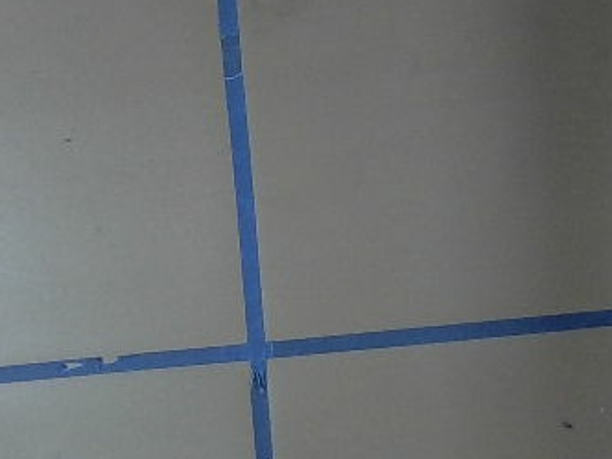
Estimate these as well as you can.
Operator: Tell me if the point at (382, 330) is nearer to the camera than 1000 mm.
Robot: Yes
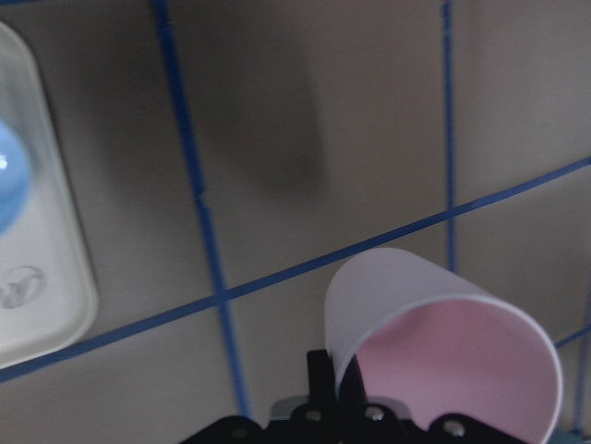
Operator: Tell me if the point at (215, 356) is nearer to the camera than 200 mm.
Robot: No
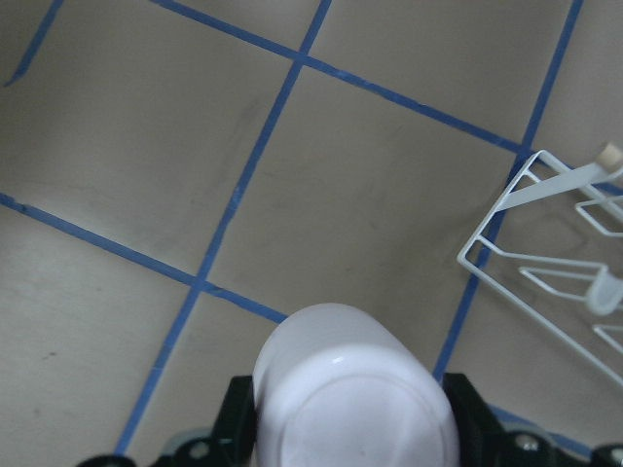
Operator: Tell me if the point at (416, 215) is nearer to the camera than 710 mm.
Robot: Yes
